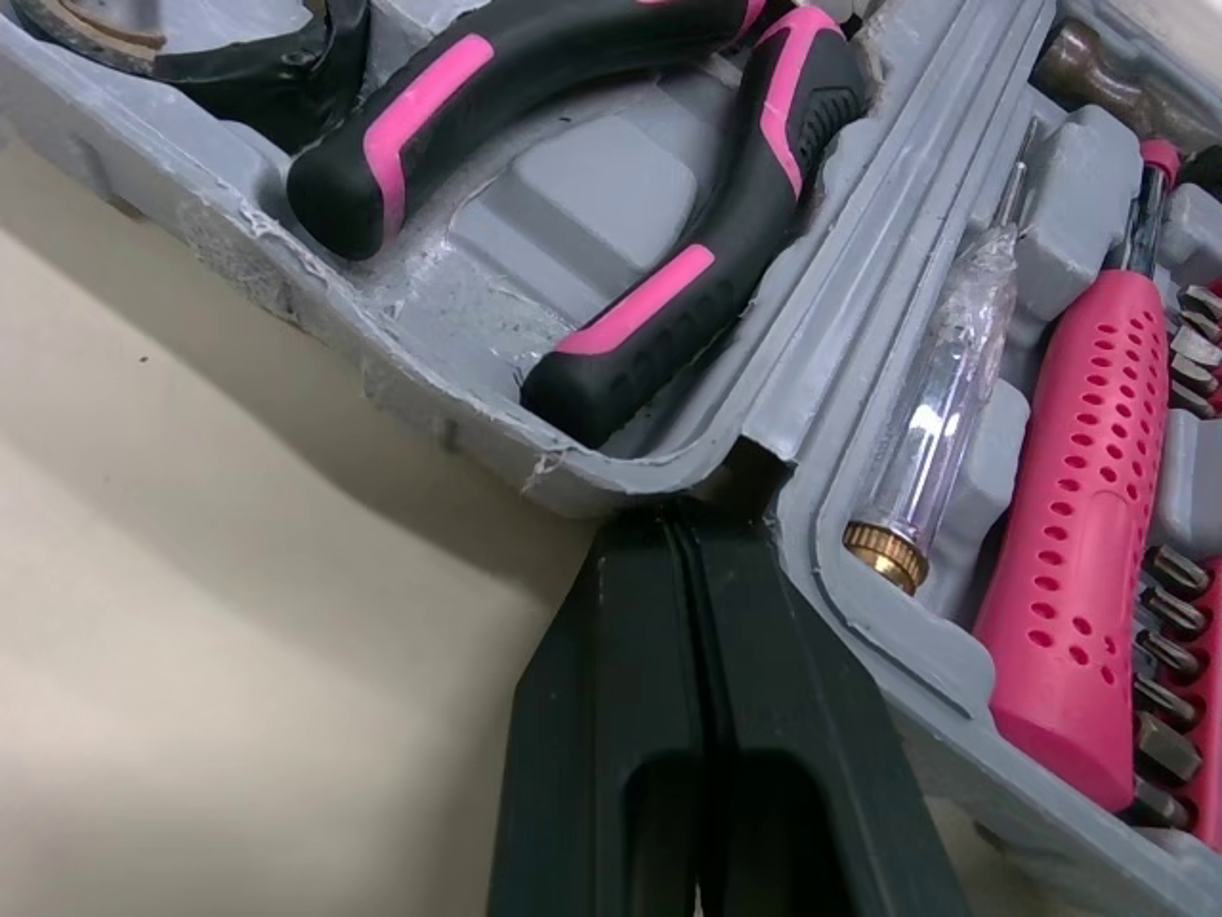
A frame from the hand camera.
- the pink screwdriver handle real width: 1.9 cm.
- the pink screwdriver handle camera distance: 9.0 cm.
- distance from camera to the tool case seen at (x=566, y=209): 10.4 cm.
